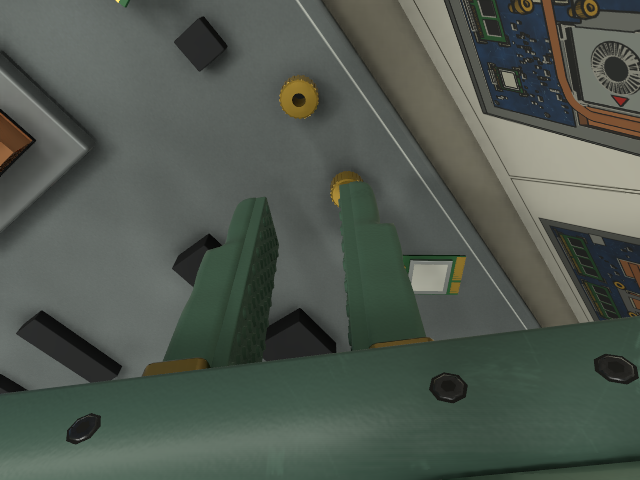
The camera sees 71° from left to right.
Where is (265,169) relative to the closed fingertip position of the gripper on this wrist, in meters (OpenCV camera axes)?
(-0.018, -0.020, 0.027)

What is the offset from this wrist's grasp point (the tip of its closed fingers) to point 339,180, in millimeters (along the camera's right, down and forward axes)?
(12, -14, 18)

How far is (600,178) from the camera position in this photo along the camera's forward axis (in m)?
0.140

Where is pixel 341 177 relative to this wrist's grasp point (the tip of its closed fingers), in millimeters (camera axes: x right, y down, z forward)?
(12, -16, 19)

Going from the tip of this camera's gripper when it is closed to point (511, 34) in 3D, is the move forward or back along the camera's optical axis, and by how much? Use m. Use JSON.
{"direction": "back", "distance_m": 0.028}

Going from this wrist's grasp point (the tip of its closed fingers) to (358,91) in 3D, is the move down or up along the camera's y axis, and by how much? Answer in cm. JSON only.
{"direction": "up", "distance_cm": 4.6}

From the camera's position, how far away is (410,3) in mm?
146

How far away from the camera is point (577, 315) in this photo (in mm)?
221

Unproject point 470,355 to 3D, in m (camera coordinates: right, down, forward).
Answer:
(0.021, 0.016, 0.062)

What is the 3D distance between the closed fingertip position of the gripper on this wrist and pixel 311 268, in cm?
5.7

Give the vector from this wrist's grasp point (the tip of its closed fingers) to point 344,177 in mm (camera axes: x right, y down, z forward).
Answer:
(13, -16, 18)

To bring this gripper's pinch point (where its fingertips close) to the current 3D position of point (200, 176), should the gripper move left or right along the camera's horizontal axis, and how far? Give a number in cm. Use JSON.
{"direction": "left", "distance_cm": 4.4}

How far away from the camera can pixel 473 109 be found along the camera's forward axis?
162mm

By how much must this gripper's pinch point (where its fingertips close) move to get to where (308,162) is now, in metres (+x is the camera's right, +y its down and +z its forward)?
(0.000, -0.022, 0.025)

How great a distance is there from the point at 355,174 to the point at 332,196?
1.3cm

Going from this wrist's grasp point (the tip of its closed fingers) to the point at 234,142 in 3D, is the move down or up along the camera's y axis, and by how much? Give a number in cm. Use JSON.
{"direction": "up", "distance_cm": 2.9}

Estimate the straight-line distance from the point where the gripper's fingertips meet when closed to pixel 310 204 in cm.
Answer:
3.6

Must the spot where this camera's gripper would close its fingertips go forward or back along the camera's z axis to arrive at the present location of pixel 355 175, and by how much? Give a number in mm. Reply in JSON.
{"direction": "forward", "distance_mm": 22}
